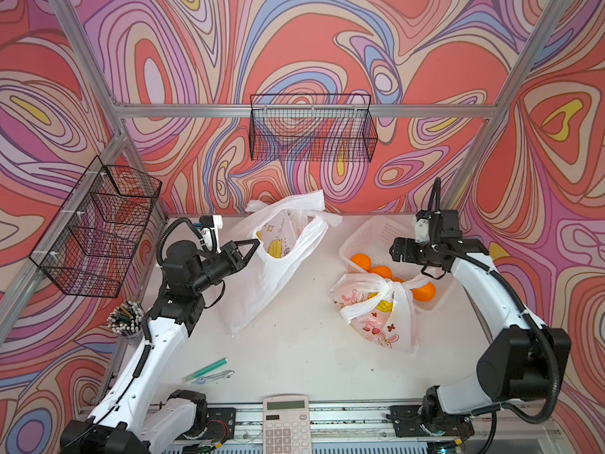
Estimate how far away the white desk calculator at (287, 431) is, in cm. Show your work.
Physical size ≈ 11.9 cm
Endpoints: (263, 431), (311, 431)
Size in pixels = 311 - 263 = 48 px
Focal length ≈ 290 px
Distance from the camera = focal length * physical size / size in pixels = 290 * 11.9 / 48 = 71.9 cm
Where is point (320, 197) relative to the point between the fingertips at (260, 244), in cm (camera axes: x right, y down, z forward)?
15.1, -12.2, 5.0
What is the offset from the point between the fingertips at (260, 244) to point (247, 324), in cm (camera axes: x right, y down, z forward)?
-4.8, 22.7, 11.5
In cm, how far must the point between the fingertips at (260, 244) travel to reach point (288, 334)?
35.3
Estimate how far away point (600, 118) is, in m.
0.626
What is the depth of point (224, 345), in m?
0.816
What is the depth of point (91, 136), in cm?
82.7
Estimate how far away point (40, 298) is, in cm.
66.0
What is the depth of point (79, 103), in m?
0.785
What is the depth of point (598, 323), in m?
0.629
